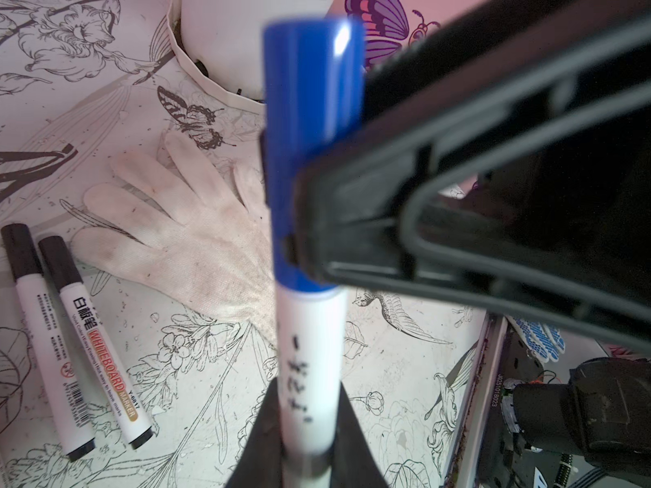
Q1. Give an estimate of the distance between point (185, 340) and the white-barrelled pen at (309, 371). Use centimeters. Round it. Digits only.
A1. 18

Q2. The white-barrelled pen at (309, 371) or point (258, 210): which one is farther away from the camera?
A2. point (258, 210)

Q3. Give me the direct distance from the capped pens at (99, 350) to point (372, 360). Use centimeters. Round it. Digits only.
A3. 23

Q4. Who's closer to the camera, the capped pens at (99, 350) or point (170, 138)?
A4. capped pens at (99, 350)

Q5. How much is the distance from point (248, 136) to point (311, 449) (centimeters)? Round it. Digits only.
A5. 29

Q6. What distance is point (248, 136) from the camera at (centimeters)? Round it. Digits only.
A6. 30

